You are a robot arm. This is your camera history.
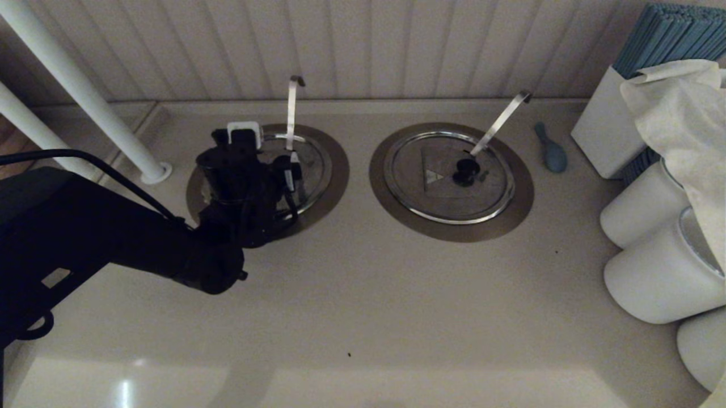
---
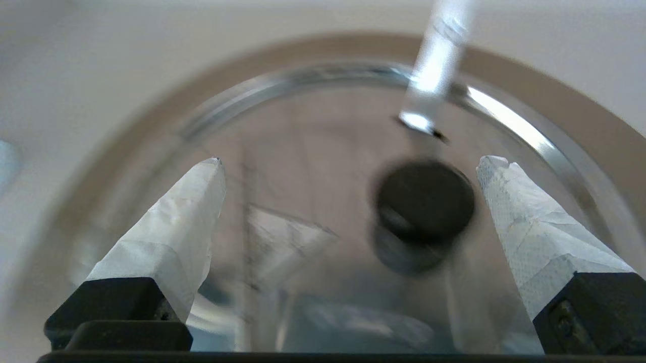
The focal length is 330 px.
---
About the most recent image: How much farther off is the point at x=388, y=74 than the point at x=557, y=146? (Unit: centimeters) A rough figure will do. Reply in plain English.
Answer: by 4 cm
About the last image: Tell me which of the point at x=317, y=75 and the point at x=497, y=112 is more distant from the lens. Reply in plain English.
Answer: Looks like the point at x=317, y=75.
